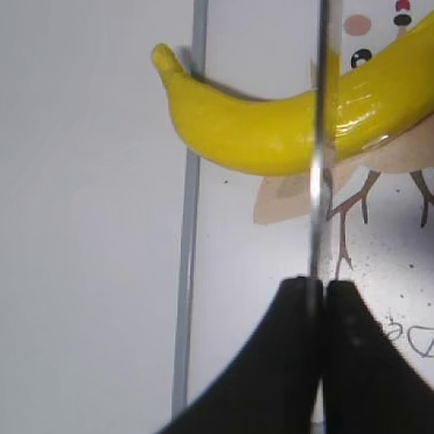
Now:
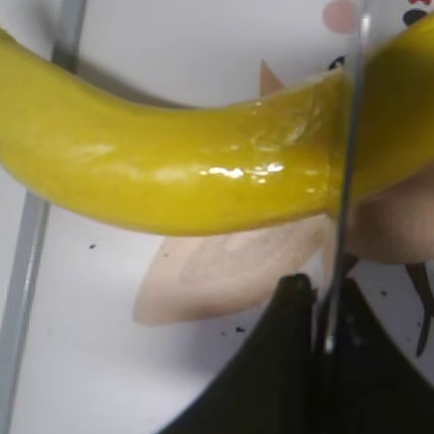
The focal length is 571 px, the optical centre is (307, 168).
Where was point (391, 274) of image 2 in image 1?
[401, 179]
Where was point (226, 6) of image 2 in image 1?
[287, 31]
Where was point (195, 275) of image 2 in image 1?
[286, 192]
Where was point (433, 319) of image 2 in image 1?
[429, 203]
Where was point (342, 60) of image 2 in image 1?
[359, 53]
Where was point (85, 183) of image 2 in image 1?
[220, 141]
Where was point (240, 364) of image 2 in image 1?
on the gripper
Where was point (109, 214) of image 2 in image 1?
[234, 156]
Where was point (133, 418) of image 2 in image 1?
[261, 276]
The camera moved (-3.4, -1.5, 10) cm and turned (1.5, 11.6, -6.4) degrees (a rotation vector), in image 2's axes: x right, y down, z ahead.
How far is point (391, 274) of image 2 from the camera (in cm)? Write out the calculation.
Same point in image 1: (401, 179)
Lens distortion: small
With the camera's turn undone = (401, 179) rotated by (-1.5, -11.6, 6.4) degrees = (282, 198)
Parallax in x = 282 - 391 = -109 px
Pixels from centre = 282 - 307 = -25 px
Depth = (focal length * move right - pixels from centre * move ahead) / parallax = (571 * (-3.4) - (-25) * 10) / (-109) = (-1941.4 - (-250)) / (-109) = -1691.4 / (-109) = 15.5 cm
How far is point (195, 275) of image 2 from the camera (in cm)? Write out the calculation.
Same point in image 1: (286, 192)
Lens distortion: small
With the camera's turn undone = (286, 192) rotated by (-1.5, -11.6, 6.4) degrees = (164, 199)
Parallax in y = 199 - 275 = -76 px
Pixels from centre = 199 - 168 = 31 px
Depth = (focal length * move down - pixels from centre * move ahead) / parallax = (571 * (-1.5) - 31 * 10) / (-76) = (-856.5 - 310) / (-76) = -1166.5 / (-76) = 15.3 cm
